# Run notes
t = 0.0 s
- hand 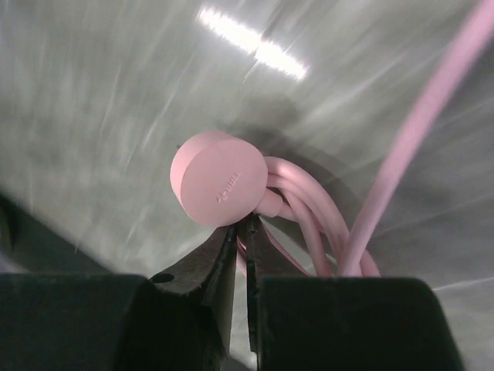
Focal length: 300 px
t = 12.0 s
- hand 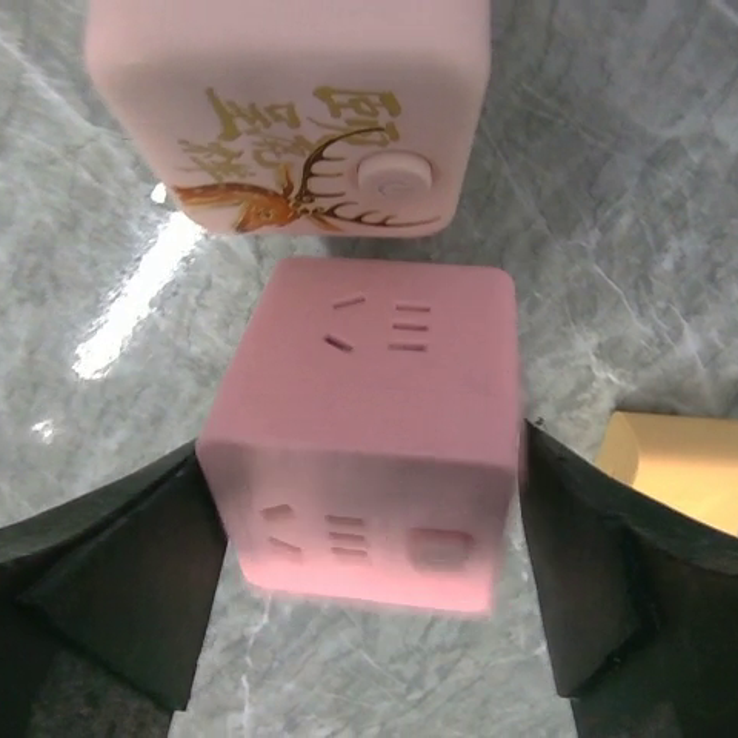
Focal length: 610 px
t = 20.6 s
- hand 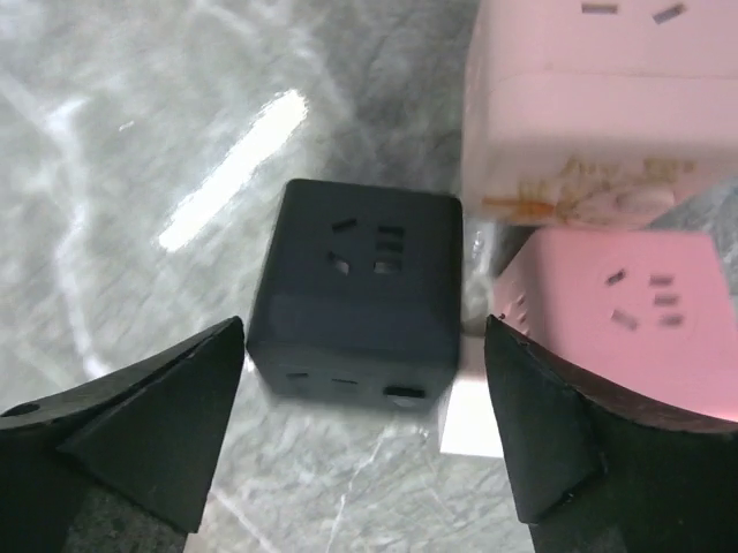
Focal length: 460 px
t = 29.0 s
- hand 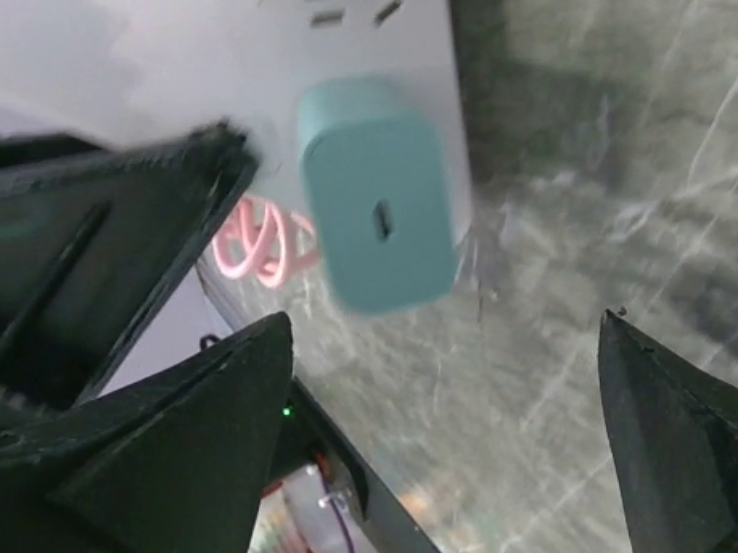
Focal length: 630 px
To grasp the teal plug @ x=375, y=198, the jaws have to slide left.
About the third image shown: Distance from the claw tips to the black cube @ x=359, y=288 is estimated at three centimetres.
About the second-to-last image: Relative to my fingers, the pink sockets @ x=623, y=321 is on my right.
